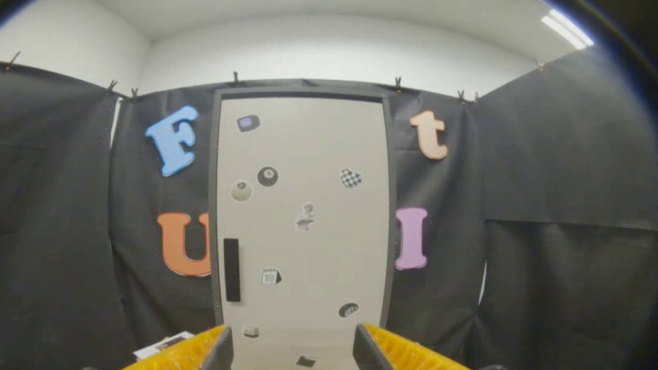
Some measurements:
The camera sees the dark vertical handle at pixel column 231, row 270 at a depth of 18.6 inches.
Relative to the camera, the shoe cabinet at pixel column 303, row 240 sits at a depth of 20.2 inches.
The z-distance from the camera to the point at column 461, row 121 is 50.5 inches.
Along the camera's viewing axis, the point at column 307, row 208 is 20.6 inches out.
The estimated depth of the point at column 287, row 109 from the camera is 21.7 inches.
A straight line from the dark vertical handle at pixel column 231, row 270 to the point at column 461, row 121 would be 54.3 inches long.
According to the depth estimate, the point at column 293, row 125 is 21.5 inches from the camera.
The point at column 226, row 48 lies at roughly 52.3 inches from the camera.
